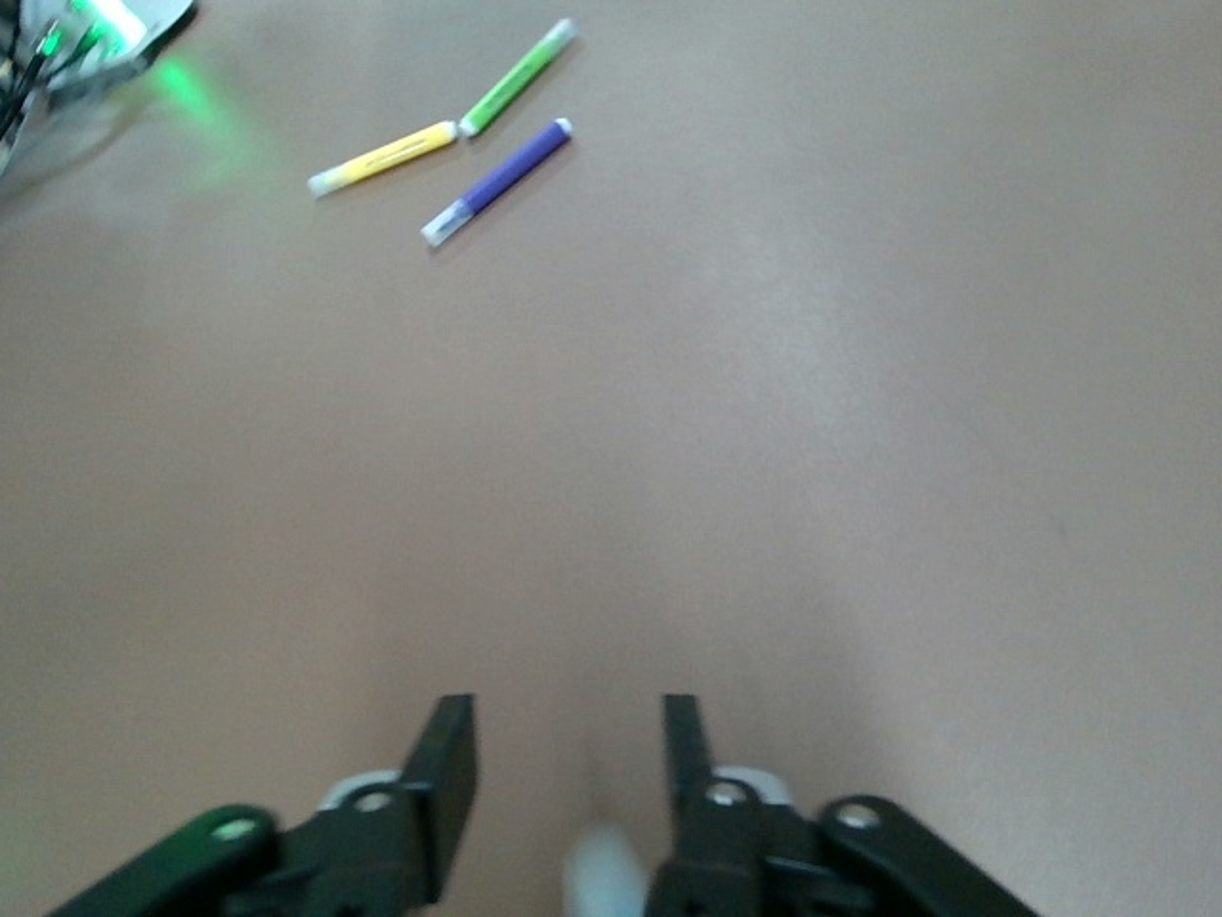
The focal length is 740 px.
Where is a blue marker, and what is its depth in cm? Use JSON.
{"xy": [558, 132], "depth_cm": 53.1}
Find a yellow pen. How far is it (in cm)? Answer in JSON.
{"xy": [443, 132], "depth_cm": 58.2}
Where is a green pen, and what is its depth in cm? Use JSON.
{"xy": [545, 52], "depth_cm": 59.3}
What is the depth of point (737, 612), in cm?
32.1
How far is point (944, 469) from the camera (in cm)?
32.3
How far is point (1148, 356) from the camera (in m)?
0.318
